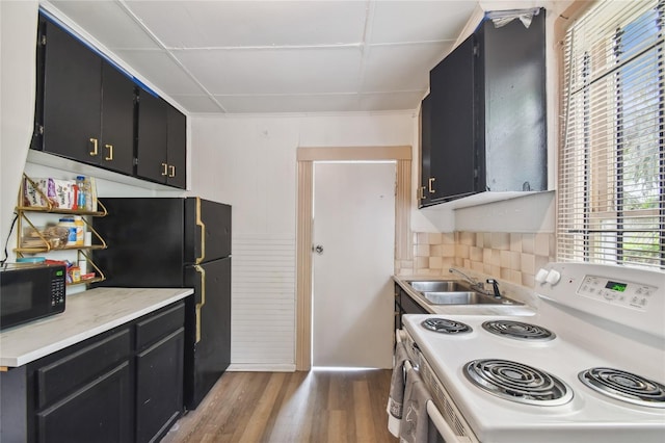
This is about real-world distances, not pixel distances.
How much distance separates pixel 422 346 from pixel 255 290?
2.00 meters

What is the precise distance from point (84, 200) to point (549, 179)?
258 centimetres

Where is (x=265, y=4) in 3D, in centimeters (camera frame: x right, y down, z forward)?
(-34, -109, 145)

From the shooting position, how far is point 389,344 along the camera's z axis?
2.68 metres

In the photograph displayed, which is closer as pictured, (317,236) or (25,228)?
(25,228)

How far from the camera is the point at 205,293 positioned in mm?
2145

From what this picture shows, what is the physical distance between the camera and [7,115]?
108 centimetres

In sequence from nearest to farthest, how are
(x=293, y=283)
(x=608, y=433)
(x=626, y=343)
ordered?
(x=608, y=433) < (x=626, y=343) < (x=293, y=283)

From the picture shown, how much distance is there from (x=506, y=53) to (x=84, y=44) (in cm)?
212

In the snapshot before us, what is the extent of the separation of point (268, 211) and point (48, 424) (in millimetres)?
1923

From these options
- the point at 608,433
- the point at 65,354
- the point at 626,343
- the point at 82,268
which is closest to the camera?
the point at 608,433

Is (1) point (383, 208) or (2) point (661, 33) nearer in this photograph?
(2) point (661, 33)

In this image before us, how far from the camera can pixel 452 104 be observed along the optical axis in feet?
5.30

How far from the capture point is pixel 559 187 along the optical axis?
1326 millimetres

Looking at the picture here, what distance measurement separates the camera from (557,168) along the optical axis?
1.34 metres

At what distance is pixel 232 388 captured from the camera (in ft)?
7.81

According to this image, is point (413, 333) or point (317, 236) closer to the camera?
point (413, 333)

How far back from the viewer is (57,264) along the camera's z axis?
138 cm

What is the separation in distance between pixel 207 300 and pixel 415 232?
1852mm

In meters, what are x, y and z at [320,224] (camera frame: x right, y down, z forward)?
(-0.11, 0.02, 2.71)

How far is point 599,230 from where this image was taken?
1139 mm

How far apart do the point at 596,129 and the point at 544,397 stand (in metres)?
1.10

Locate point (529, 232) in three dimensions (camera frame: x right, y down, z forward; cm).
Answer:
(104, 6, 153)
